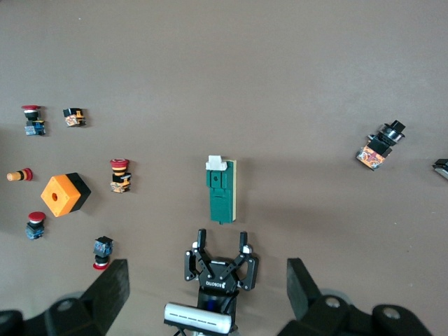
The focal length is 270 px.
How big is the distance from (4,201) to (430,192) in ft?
3.63

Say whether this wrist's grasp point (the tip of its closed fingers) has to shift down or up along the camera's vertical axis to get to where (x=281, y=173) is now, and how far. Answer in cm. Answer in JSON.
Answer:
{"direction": "up", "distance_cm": 5.1}

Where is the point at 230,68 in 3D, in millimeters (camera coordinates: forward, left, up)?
(503, -9, 188)

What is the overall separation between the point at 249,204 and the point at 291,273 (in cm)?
39.0

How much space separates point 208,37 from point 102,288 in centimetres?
49.6

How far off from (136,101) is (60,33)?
28.1cm

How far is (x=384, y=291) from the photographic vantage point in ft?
1.49

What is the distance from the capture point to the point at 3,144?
0.81 meters

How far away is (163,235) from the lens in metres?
0.62

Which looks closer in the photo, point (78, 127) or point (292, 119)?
point (292, 119)

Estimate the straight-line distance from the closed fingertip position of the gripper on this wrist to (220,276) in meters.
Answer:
0.37

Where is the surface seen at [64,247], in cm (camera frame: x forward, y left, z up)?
(76.7, 46.0, -22.4)

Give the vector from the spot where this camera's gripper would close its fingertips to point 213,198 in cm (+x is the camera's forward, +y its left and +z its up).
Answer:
(35.1, 1.3, 0.5)

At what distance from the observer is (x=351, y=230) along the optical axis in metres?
0.46

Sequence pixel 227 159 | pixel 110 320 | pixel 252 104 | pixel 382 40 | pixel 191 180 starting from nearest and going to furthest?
1. pixel 110 320
2. pixel 382 40
3. pixel 252 104
4. pixel 227 159
5. pixel 191 180

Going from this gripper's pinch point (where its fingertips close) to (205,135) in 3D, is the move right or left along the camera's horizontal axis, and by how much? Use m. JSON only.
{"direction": "left", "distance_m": 0.030}

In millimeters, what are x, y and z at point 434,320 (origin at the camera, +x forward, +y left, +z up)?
(433, -334, -243)

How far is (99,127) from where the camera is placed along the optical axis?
64.8cm

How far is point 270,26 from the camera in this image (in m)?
0.47

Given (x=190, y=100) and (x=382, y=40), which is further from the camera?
(x=190, y=100)

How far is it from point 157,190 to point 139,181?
5.5 centimetres

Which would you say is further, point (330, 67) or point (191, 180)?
point (191, 180)

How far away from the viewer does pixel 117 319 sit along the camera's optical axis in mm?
728

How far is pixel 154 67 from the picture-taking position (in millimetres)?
566

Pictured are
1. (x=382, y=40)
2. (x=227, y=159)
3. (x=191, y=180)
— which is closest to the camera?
(x=382, y=40)

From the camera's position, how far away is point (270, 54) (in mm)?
471

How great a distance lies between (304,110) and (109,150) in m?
0.46
